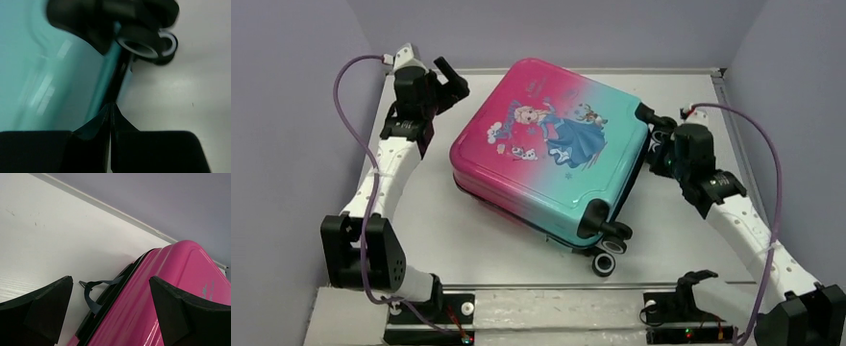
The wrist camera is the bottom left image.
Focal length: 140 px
How far is the pink shell at (144, 297) in front of your fingers, counting only the direction they point? -> roughly 0.7cm
Should the end effector go left or right so it's aligned with the pink shell at (144, 297)? -> right
